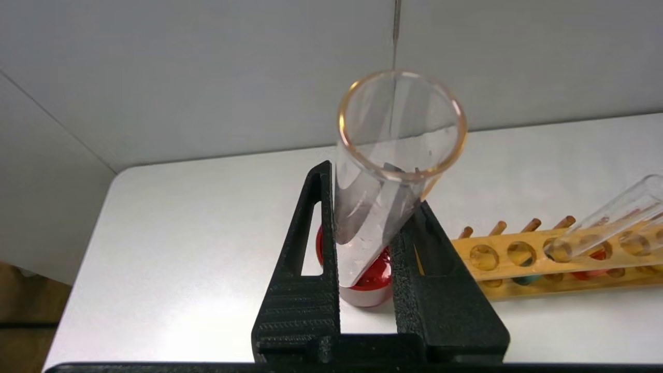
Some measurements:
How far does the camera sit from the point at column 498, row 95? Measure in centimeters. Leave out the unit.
40.3
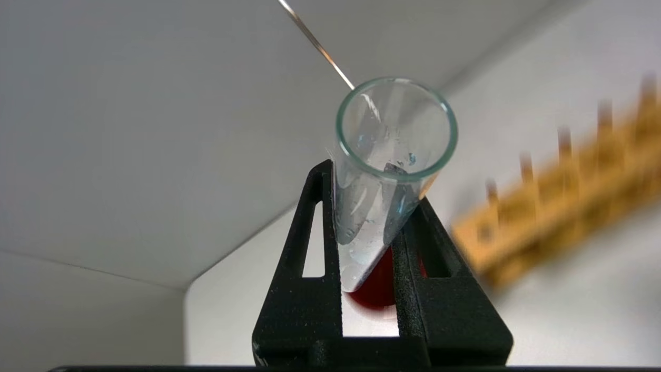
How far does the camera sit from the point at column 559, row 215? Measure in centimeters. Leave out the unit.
21.3
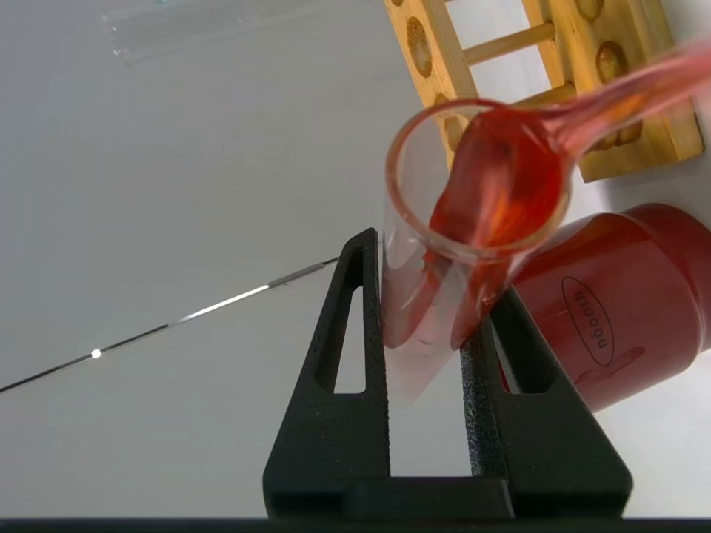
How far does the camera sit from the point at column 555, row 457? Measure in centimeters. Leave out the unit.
6.9
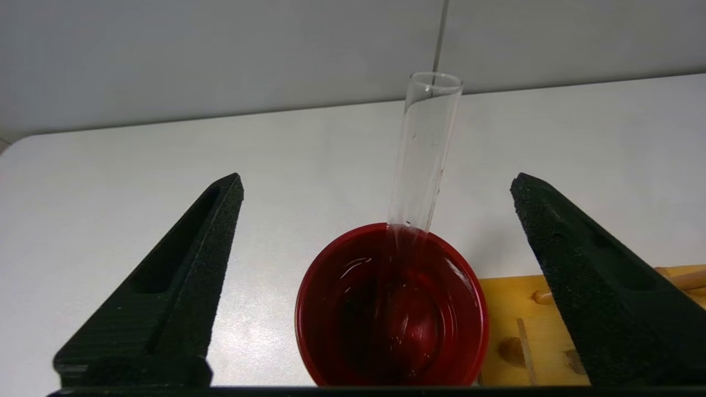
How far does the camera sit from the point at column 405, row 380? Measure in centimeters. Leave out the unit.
20.0
